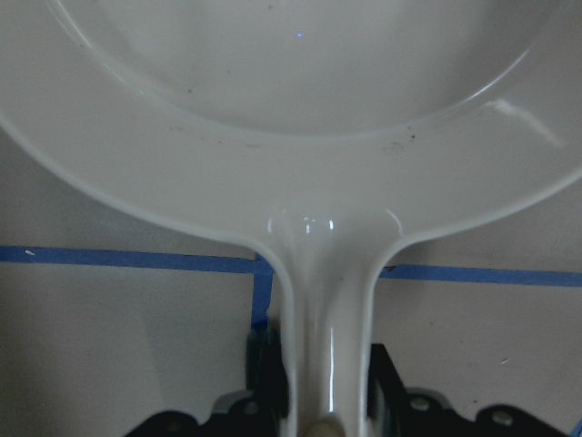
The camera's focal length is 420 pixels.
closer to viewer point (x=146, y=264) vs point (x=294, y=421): point (x=294, y=421)
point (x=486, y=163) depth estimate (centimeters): 14
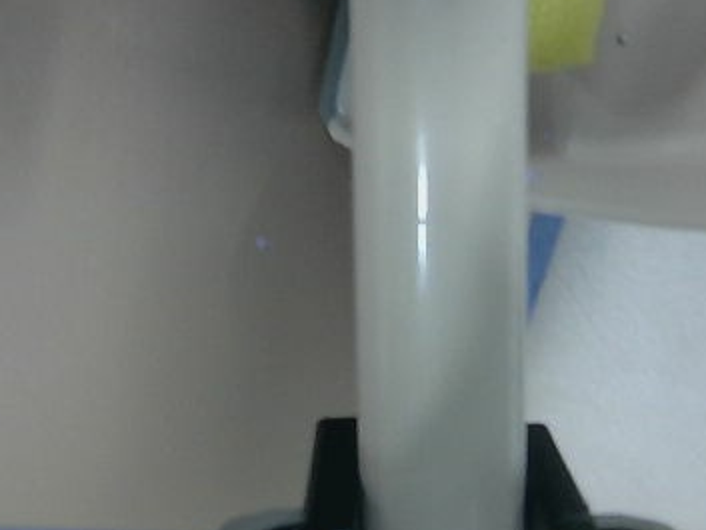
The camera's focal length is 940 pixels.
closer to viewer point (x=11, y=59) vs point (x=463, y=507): point (x=463, y=507)
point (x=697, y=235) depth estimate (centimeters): 26
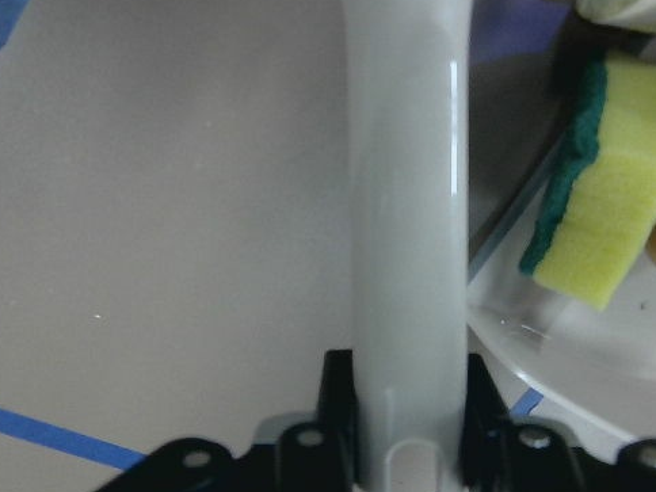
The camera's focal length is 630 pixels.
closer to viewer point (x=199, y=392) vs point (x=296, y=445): point (x=296, y=445)
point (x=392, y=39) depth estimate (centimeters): 12
